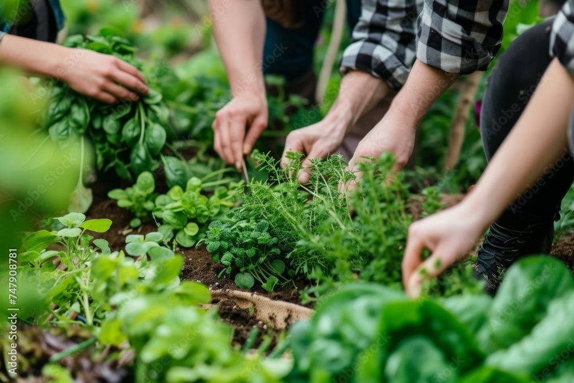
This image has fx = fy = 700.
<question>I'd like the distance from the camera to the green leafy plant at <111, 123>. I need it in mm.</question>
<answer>1144 mm</answer>
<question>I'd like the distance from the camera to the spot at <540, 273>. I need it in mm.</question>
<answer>730 mm</answer>
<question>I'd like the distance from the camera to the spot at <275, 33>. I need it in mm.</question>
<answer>1462 mm</answer>
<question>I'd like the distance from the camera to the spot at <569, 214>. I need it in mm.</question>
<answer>1080 mm</answer>
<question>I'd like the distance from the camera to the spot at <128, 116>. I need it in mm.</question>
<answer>1178 mm</answer>
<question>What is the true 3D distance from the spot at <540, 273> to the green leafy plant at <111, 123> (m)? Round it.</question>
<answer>0.72 m</answer>
